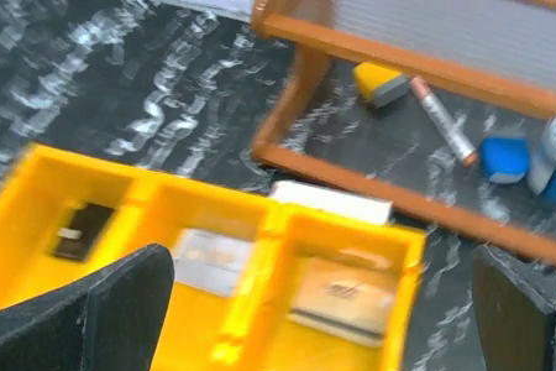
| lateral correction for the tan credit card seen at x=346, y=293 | right |
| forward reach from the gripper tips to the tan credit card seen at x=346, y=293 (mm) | 155 |
